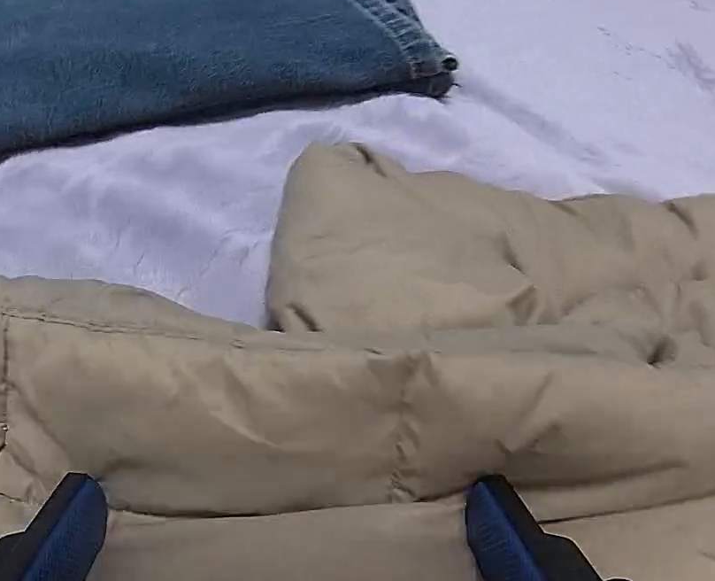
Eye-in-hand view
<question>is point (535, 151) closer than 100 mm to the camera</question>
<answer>no</answer>
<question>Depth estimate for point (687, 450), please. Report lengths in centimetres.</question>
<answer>10.7 cm</answer>
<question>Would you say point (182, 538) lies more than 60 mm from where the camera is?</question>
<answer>yes</answer>
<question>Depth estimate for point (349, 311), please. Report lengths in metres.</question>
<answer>0.126 m</answer>
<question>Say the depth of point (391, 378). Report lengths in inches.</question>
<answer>4.0 in</answer>
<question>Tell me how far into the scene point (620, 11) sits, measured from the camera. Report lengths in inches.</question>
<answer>20.1 in</answer>
